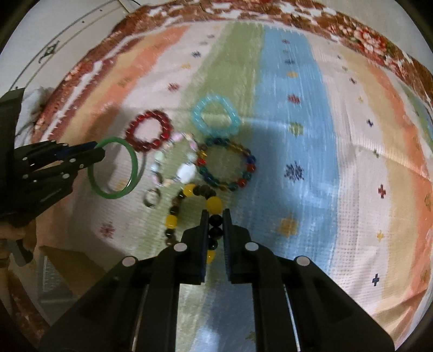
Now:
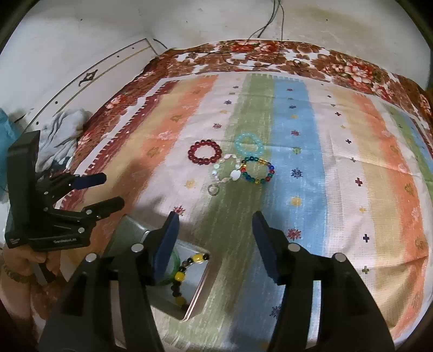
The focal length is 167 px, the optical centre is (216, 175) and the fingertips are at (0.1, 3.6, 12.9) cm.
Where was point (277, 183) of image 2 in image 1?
[258, 191]
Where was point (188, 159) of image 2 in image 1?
[124, 143]
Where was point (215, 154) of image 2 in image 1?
[160, 134]
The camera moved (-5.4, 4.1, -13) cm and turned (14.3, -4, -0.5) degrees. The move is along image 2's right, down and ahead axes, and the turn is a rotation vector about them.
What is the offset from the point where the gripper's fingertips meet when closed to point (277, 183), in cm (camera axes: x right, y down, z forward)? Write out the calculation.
Match in image 1: (258, 191)
Lens distortion: small
Without the rotation = (258, 191) rotated by (-14.3, 4, 0.5) degrees = (273, 236)
Parallax in y = 236 − 183 = 53 px
Pixels from centre = 236 − 175 = 61 px
Depth = (focal length × move down − pixels from centre × move ahead) ÷ parallax = (167 × 4.1 − 61 × (-13)) ÷ 53 = (684.7 − (-793)) ÷ 53 = 1477.7 ÷ 53 = 27.9 cm
Right of the camera ≈ 10.7 cm
Down from the camera ≈ 1.5 cm
Offset = (right, down, depth) − fingertips = (10.7, 1.5, 27.9) − (0.1, 3.6, 12.9) = (10.6, -2.1, 15.0) cm
Between the fingers? no
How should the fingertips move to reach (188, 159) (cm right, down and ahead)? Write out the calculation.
Match in image 1: (124, 143)
Lens distortion: too large to triangulate
Depth ≈ 35.0 cm
Right of the camera ≈ -5.9 cm
Down from the camera ≈ -3.5 cm
Offset = (right, down, depth) − fingertips = (-5.9, -3.5, 35.0) − (0.1, 3.6, 12.9) = (-6.0, -7.1, 22.1) cm
Between the fingers? no
